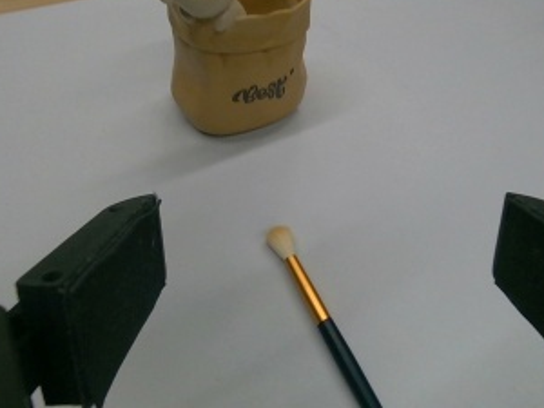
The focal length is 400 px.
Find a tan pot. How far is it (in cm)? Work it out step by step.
Location: (243, 55)
Edge pixels: (174, 54), (303, 54)
Apparent span = 303 − 174 = 129 px
Real span ≈ 7.3 cm
Depth = focal length × real span / apparent span = 400 × 7.3 / 129 = 22.6 cm
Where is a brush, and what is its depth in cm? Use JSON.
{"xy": [316, 310], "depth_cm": 18.1}
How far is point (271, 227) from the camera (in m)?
0.211
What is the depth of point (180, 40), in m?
0.209
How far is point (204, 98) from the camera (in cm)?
22.6
